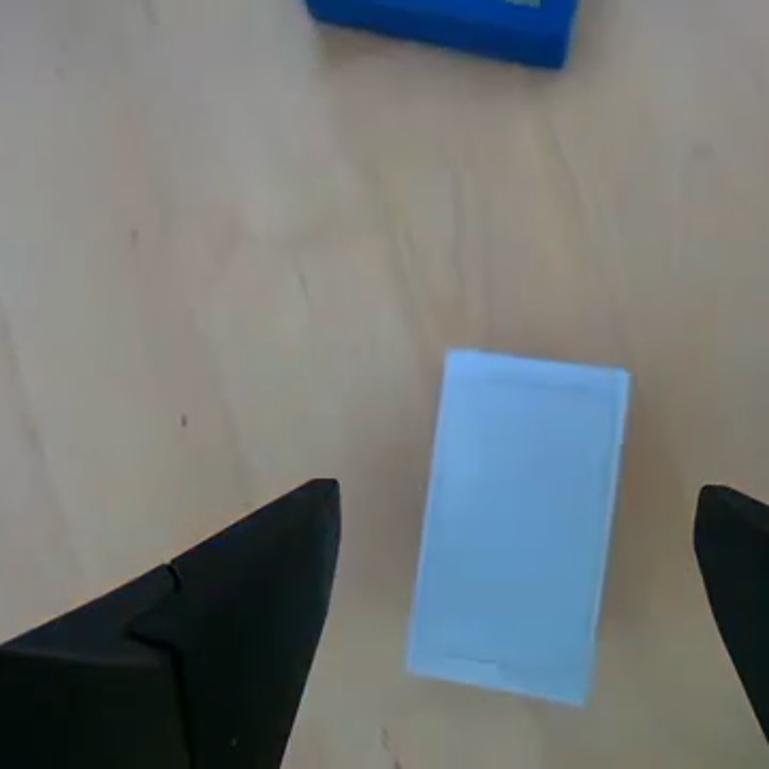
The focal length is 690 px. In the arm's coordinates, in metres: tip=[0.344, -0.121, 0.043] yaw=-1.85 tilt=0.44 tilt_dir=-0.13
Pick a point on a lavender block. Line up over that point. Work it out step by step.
Lavender block: pixel (522, 526)
Where the gripper would land: (512, 502)
Gap right in the image ≈ 0.001 m
Gap up in the image ≈ -0.005 m
Image right, in the arm's axes = (cos(yaw), sin(yaw)) = (cos(-1.85), sin(-1.85)) = (-0.276, -0.961)
Image up, in the arm's axes = (-sin(yaw), cos(yaw)) = (0.961, -0.276)
Move = gap right × image right + gap up × image up = 0.001 × (-0.276, -0.961) + (-0.005) × (0.961, -0.276) = (-0.005, 0.000) m
New position = tip + move = (0.344, -0.121) + (-0.005, 0.000) = (0.339, -0.121) m
Distance to move = √((-0.005)² + 0.000²) = 0.005 m
Lined up before moving (within 0.02 m)? 0.005 < 0.02, so yes
